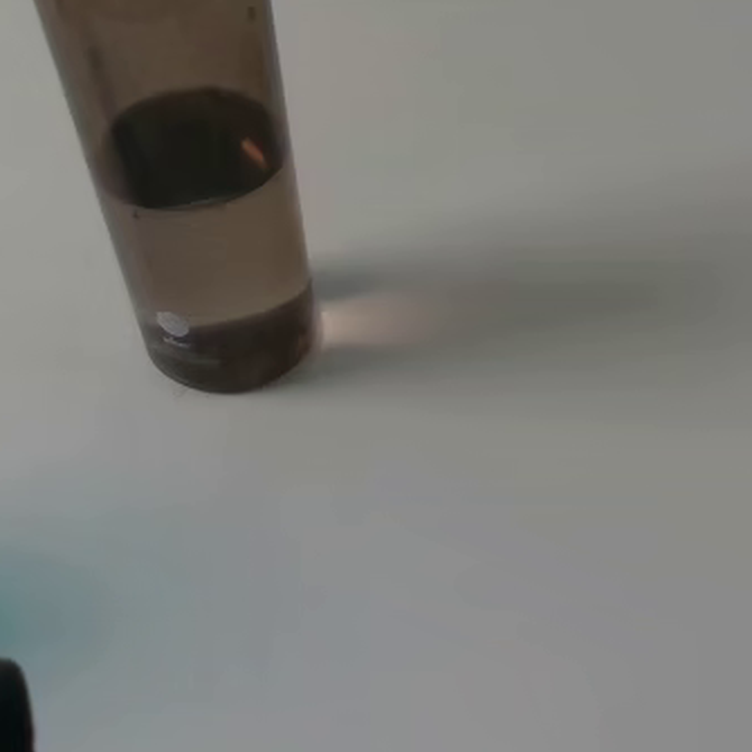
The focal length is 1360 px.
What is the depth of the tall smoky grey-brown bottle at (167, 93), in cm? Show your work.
Physical size ≈ 5.9 cm
Edge pixels: (72, 113), (277, 72)
Apparent size = sqrt((277 - 72)^2 + (113 - 72)^2) = 209 px
Distance = focal length * physical size / apparent size = 1360 * 5.9 / 209 = 38.4 cm
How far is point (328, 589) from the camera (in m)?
0.426
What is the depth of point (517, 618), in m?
0.420
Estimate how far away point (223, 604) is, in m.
0.421
